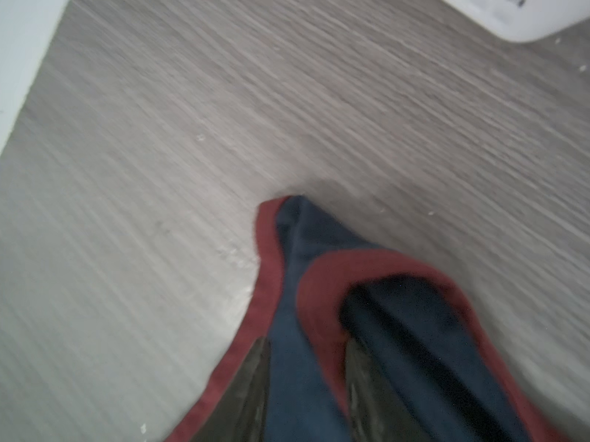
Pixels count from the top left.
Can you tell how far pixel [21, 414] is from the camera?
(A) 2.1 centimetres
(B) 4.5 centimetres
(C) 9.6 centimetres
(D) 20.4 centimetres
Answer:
(D) 20.4 centimetres
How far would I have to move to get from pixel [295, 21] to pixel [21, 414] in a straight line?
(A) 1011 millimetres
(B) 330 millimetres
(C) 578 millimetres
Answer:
(B) 330 millimetres
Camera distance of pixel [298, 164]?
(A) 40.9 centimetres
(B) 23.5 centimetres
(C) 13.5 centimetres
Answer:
(C) 13.5 centimetres
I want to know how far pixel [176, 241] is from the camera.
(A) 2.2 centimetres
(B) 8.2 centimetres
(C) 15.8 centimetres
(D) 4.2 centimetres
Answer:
(C) 15.8 centimetres
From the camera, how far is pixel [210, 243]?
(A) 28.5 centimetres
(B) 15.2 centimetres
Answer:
(B) 15.2 centimetres
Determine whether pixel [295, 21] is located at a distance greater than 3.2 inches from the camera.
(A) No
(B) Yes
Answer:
(B) Yes
